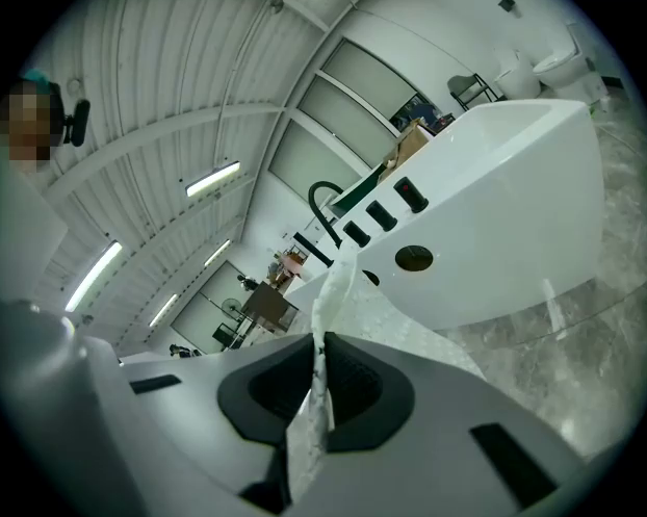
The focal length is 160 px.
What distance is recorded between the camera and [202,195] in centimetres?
275.2

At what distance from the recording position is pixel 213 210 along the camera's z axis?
140.41 inches

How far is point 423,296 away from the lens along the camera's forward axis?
21.87 inches

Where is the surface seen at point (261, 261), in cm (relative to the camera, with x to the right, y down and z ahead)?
(-270.9, 13.7, 661.6)

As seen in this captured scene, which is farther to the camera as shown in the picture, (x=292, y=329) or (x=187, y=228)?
(x=187, y=228)

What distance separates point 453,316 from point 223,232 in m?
5.676

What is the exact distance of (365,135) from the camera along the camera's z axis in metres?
2.570

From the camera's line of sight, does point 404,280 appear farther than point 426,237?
Yes

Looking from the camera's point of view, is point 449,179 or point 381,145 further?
point 381,145

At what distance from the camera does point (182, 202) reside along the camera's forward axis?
233.3 cm

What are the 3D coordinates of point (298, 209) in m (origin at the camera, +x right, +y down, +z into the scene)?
(-0.715, -1.374, 4.271)

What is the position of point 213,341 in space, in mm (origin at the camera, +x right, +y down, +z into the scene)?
(-3917, 2977, 4563)

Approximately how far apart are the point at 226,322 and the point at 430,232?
6.474m

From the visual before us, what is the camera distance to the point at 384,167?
7.327 ft

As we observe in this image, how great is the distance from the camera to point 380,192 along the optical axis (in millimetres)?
846

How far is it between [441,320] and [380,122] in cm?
325.9

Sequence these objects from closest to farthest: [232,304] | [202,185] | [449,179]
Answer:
[449,179] < [202,185] < [232,304]

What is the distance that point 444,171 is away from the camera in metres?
0.380

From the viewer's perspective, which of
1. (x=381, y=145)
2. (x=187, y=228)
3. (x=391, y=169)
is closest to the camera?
(x=391, y=169)

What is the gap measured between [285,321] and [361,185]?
8.497ft

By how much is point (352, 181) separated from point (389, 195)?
9.913 feet

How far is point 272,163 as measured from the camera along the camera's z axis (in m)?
3.723

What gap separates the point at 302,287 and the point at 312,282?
11.8cm
